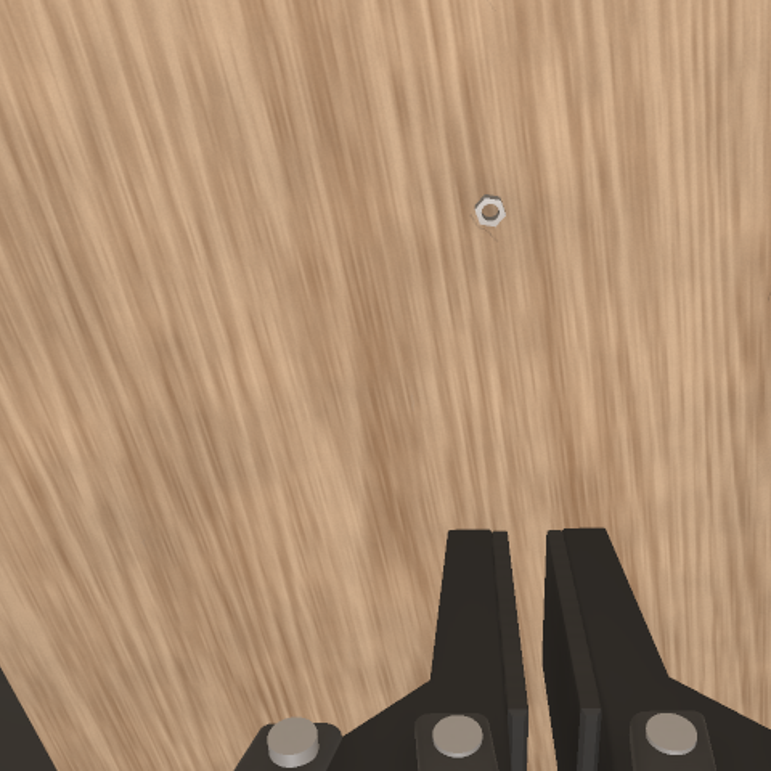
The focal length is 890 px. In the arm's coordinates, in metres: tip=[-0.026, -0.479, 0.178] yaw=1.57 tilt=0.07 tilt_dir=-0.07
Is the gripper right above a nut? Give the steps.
Nut: pixel (493, 219)
Going straight down, the gripper lands at: (477, 177)
Gap right in the picture ≈ 0.006 m
Gap up in the picture ≈ -0.014 m
Picture right, in the arm's axes = (cos(yaw), sin(yaw)) = (cos(1.57), sin(1.57)) = (0.001, 1.000)
Picture up, in the arm's axes = (-sin(yaw), cos(yaw)) = (-1.000, 0.001)
Move = gap right × picture right + gap up × picture up = 0.006 × (0.001, 1.000) + (-0.014) × (-1.000, 0.001) = (0.014, 0.006) m
New position = tip + move = (-0.026, -0.479) + (0.014, 0.006) = (-0.012, -0.473) m
Length of the move = √(0.014² + 0.006²) = 0.015 m
Lined up (within 0.02 m)? 0.015 < 0.02, so yes
